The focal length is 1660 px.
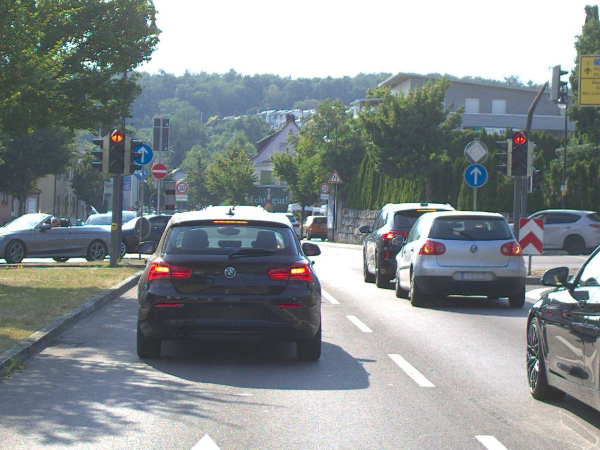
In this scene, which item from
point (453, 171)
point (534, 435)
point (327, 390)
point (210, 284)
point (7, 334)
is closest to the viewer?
point (534, 435)

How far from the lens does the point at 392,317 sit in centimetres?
2287

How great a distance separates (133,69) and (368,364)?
16507 mm

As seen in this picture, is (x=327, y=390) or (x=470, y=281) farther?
(x=470, y=281)

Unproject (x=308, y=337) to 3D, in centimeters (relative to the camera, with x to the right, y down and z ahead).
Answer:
(8, 103, 1545)

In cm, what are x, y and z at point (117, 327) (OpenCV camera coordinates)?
(-218, 122, 1978)

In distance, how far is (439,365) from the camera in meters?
16.0

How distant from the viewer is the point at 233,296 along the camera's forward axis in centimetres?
1525

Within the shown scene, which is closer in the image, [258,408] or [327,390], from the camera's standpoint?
[258,408]

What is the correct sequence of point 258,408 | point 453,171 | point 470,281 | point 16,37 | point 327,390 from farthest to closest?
1. point 453,171
2. point 470,281
3. point 16,37
4. point 327,390
5. point 258,408

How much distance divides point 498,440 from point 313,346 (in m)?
5.09

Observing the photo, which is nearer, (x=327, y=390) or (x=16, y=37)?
(x=327, y=390)

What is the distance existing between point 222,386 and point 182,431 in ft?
9.01

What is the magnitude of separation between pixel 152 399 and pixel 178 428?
4.81ft

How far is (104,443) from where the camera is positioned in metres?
10.3

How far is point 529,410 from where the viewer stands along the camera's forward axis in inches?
491

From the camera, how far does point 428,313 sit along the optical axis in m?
23.7

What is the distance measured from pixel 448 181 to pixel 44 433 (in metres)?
68.2

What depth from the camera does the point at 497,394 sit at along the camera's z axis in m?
13.6

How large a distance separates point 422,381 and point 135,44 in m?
16.9

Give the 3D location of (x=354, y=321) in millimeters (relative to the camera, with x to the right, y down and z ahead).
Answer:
(698, 1240, 21427)

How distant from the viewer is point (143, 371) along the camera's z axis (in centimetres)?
1498

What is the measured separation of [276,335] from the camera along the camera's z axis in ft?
50.1
